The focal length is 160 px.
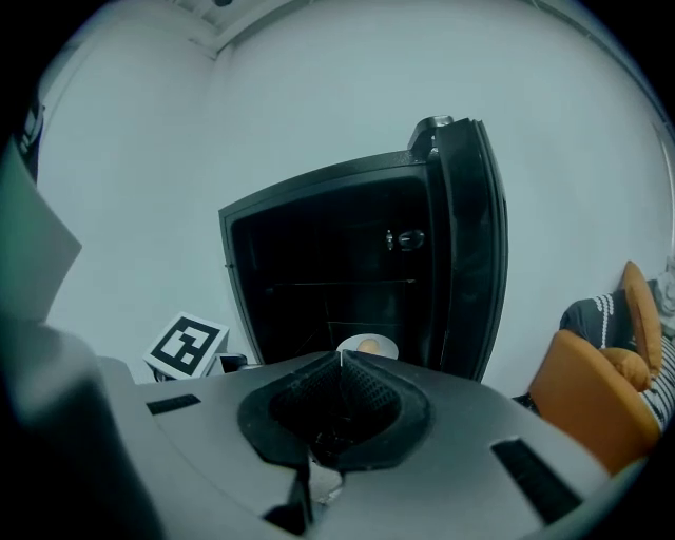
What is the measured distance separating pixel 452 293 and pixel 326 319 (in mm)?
511

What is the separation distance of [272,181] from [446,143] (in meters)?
0.654

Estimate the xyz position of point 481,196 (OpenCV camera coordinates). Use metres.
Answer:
(0.114, -0.059, 0.097)

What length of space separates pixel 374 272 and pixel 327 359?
16.99 inches

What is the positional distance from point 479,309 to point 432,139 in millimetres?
167

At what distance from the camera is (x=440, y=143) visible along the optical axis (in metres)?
0.105

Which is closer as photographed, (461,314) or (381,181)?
(461,314)

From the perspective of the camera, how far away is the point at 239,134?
56.3cm

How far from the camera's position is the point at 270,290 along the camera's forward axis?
13.78 inches

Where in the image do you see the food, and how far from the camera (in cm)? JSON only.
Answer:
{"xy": [368, 345], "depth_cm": 36.7}

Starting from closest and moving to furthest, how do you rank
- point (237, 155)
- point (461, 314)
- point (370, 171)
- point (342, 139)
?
point (461, 314) < point (370, 171) < point (342, 139) < point (237, 155)

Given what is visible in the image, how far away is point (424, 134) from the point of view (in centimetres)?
11.6

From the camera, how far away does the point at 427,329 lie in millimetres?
184

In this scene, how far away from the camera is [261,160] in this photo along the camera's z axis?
0.568 metres

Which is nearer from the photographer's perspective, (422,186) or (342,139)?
(422,186)

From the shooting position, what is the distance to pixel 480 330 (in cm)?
11.9

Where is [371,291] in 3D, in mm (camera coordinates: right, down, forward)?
(106, 72, 522)

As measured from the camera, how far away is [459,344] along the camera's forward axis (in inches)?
5.28
